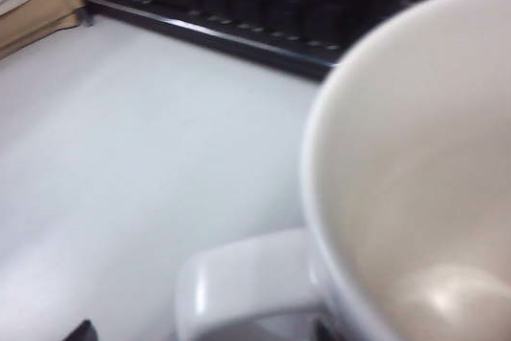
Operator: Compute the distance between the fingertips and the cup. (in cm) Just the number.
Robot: 10.0
